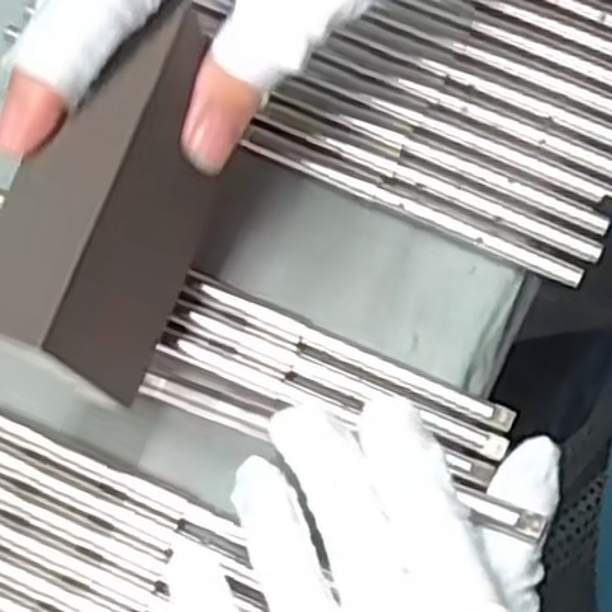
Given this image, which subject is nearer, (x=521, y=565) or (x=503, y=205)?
(x=521, y=565)

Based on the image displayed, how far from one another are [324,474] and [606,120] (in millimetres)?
158

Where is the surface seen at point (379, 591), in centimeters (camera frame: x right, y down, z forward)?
(1.9, 7.4, 26.1)

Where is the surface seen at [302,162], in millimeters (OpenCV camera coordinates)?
(-1, -47, 351)

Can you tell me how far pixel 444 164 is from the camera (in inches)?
13.71

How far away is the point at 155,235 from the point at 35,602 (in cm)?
12.2

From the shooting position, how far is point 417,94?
0.35 m

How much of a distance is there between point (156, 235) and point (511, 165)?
119mm

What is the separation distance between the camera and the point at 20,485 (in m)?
0.32

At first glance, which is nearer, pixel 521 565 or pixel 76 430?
pixel 521 565

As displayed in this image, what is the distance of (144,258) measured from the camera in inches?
13.22

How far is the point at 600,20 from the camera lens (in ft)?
1.18

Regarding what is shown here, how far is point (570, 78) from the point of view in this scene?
0.35 m

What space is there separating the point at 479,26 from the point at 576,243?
0.08 m

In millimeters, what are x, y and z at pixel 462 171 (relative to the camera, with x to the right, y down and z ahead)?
(52, -44, 347)

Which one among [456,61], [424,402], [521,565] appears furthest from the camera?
[456,61]

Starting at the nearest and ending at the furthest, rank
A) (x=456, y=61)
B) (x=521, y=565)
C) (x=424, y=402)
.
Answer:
(x=521, y=565) → (x=424, y=402) → (x=456, y=61)

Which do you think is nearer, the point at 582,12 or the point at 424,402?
the point at 424,402

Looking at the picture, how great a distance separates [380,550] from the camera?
0.875 ft

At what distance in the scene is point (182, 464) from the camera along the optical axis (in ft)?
1.08

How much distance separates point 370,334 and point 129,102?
11.2 cm

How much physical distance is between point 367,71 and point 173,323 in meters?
0.11

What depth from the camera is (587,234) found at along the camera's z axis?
1.106 ft
